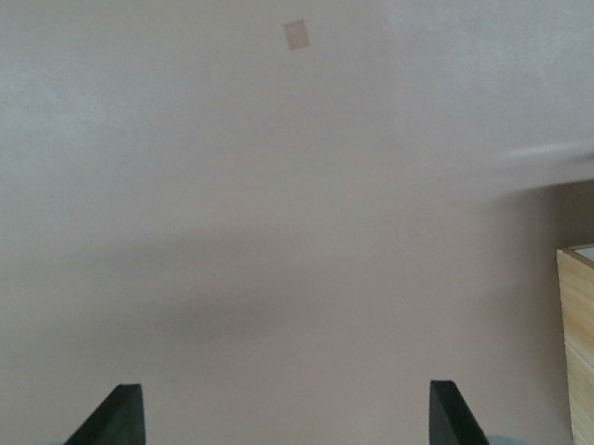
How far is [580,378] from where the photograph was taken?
53.8 centimetres

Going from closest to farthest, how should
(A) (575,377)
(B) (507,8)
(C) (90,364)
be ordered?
(B) (507,8) → (A) (575,377) → (C) (90,364)

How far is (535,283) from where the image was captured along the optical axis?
55.9cm

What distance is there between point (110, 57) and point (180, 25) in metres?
0.09

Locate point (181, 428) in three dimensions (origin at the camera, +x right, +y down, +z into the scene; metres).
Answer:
(-0.149, 0.266, 0.638)

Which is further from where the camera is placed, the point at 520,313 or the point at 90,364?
the point at 90,364

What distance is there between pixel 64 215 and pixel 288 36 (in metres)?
0.34

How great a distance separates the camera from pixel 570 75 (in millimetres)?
512

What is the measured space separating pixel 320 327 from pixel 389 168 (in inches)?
8.26

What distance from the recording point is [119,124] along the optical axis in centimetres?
57.1

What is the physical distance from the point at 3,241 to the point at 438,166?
53.7 centimetres

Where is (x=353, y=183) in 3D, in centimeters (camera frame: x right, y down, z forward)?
(6.6, -4.5, 55.8)

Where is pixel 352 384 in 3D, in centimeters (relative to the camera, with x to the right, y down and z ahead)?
(7.0, 20.2, 60.5)

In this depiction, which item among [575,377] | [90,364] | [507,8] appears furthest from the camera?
[90,364]

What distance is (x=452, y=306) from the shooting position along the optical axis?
574mm

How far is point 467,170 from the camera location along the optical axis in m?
0.54

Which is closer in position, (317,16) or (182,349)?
(317,16)

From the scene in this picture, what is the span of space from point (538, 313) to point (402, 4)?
392 millimetres

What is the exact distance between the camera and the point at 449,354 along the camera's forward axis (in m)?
0.59

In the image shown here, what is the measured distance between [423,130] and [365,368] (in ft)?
0.97

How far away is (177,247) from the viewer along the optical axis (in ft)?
1.94

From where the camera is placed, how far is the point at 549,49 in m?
0.51
